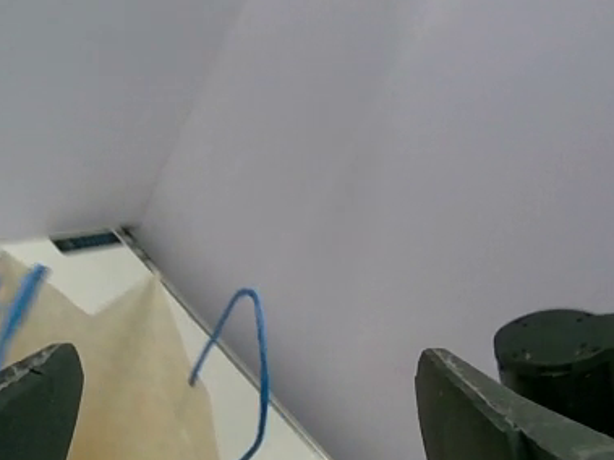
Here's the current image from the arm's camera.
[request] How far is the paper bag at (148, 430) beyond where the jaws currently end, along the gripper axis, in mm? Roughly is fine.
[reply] 134 mm.
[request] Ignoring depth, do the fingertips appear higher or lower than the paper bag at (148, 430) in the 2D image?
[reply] The fingertips are higher in the 2D image.
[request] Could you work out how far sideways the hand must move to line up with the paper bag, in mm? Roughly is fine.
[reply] Roughly 84 mm to the left for the paper bag.
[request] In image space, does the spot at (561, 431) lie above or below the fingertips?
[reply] The spot at (561, 431) appears below the fingertips in the image.
